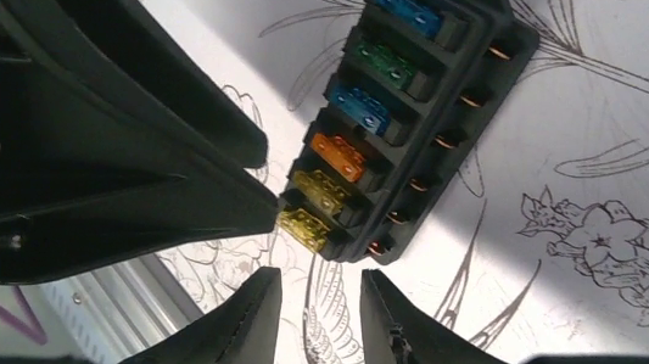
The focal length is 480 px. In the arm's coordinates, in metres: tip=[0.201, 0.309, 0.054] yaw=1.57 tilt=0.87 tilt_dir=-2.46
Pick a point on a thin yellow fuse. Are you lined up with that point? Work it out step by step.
Thin yellow fuse: at (300, 223)
Going straight down, the gripper lands at: (346, 260)
Error right in the picture ~ -0.016 m
Error up in the picture ~ 0.013 m
Picture right, in the arm's axes = (cos(yaw), sin(yaw)) = (cos(1.57), sin(1.57)) = (0.001, 1.000)
Picture up, in the arm's axes = (-sin(yaw), cos(yaw)) = (-1.000, 0.001)
Move = error right * picture right + error up * picture up = -0.016 * (0.001, 1.000) + 0.013 * (-1.000, 0.001) = (-0.013, -0.016) m
Goal = tip + move = (0.201, 0.309) + (-0.013, -0.016) = (0.188, 0.293) m
Distance to move = sqrt((-0.013)**2 + (-0.016)**2) = 0.021 m
Lined up (within 0.02 m)? 0.021 >= 0.02, so no
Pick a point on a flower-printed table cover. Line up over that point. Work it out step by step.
Flower-printed table cover: at (568, 241)
Going straight down, the gripper lands at: (346, 260)
Error right in the picture ~ 0.063 m
Error up in the picture ~ 0.011 m
Picture right, in the arm's axes = (cos(yaw), sin(yaw)) = (cos(1.57), sin(1.57)) = (0.001, 1.000)
Picture up, in the arm's axes = (-sin(yaw), cos(yaw)) = (-1.000, 0.001)
Move = error right * picture right + error up * picture up = 0.063 * (0.001, 1.000) + 0.011 * (-1.000, 0.001) = (-0.011, 0.063) m
Goal = tip + move = (0.201, 0.309) + (-0.011, 0.063) = (0.190, 0.372) m
Distance to move = sqrt((-0.011)**2 + 0.063**2) = 0.064 m
Lined up to begin with (within 0.02 m)? 0.064 >= 0.02, so no
